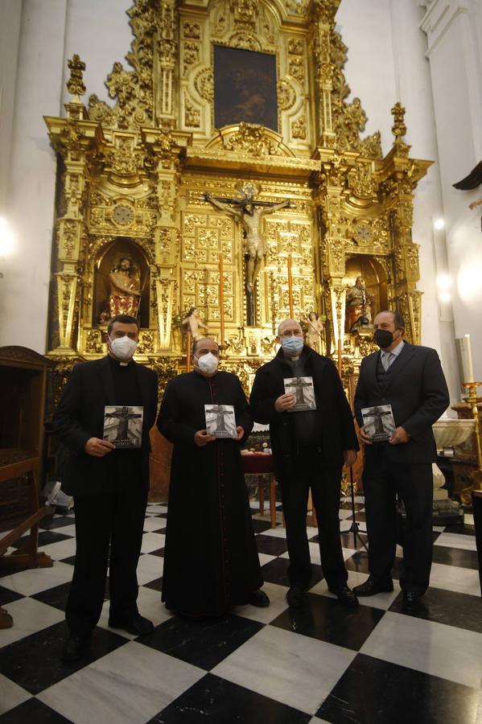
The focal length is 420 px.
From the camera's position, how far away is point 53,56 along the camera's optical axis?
23.9 ft

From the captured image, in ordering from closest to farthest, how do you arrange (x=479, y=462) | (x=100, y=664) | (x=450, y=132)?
(x=100, y=664)
(x=479, y=462)
(x=450, y=132)

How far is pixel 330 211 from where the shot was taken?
7.55 metres

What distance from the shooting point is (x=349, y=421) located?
2.69 m

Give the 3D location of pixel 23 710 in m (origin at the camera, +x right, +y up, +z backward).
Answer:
(-0.81, -1.30, -1.56)

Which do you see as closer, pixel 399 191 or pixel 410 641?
pixel 410 641

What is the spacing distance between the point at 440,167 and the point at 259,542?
8.18 metres

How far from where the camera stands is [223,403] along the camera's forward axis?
8.44 ft

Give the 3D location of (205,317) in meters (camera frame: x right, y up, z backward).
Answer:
(-0.61, 0.77, -7.22)

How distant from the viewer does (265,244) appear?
7605 millimetres

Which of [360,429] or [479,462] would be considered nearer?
[360,429]

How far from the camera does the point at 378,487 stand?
2.64m

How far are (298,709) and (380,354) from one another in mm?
1981

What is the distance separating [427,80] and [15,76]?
799 cm

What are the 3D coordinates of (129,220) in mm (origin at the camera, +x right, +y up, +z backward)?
(-1920, 2438, -7191)

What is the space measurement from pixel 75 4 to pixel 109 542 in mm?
9475

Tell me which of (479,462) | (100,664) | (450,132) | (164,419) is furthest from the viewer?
(450,132)

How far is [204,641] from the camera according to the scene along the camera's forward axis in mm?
2025

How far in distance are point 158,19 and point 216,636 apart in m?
9.40

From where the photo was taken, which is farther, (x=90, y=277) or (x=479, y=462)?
(x=90, y=277)

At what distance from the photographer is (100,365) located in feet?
7.43

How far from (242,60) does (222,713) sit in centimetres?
972

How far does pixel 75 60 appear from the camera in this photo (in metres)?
6.71
